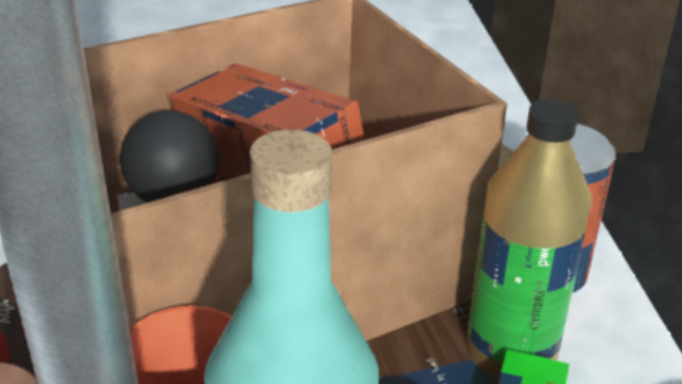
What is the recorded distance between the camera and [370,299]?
703mm

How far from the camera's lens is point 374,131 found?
835 millimetres

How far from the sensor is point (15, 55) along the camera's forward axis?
322 mm

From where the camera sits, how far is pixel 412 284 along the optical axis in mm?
718

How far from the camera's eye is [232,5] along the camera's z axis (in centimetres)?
118.3

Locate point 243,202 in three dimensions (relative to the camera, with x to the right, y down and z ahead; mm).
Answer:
(-57, 6, 597)

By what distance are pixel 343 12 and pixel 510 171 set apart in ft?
0.814

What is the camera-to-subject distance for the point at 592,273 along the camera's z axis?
0.795m

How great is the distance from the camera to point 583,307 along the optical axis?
30.02 inches

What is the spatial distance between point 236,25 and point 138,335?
0.276 m

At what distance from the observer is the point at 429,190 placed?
67.6 cm

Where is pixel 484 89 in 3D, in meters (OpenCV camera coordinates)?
(0.097, -0.069, 0.684)
